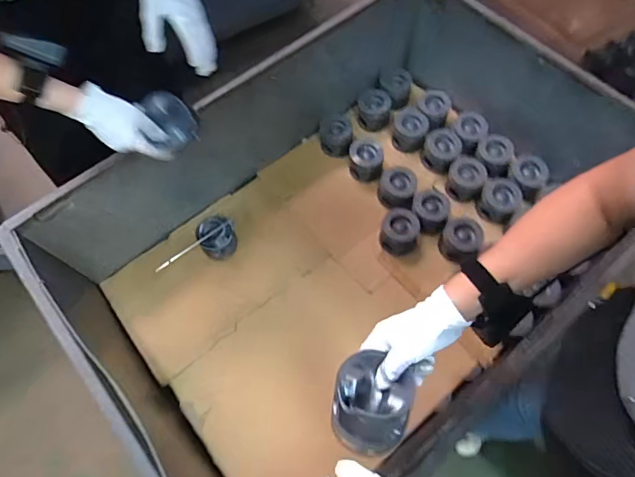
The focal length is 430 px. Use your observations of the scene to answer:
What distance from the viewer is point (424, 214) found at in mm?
1023

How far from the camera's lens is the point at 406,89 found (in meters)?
1.176

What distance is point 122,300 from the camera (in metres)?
1.031

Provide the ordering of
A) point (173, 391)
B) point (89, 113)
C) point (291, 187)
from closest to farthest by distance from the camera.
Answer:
point (89, 113)
point (173, 391)
point (291, 187)

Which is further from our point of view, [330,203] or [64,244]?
[330,203]

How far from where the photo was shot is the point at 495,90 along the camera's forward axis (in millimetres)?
1132

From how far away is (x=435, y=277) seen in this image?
98.8 cm

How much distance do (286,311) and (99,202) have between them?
18.80 inches

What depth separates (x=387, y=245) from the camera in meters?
1.025

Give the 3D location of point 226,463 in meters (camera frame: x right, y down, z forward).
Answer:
(-0.184, 0.457, 0.880)

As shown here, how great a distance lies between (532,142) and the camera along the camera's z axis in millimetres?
1171

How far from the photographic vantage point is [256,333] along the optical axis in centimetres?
102.0

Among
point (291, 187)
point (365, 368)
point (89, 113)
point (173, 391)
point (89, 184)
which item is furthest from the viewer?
point (291, 187)

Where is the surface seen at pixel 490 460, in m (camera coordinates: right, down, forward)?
(0.506, 0.650, 1.266)

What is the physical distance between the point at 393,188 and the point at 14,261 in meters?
0.791

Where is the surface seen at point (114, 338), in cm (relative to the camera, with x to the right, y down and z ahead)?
(-44.5, 22.0, 95.1)

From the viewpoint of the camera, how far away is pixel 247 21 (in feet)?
5.425

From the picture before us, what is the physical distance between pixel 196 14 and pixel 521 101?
2.784ft

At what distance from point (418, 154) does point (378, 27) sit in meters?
0.328

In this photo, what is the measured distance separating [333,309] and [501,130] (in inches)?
26.82

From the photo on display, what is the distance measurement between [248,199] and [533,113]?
786 millimetres

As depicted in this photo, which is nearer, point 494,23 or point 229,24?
point 494,23

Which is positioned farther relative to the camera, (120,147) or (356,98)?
(356,98)
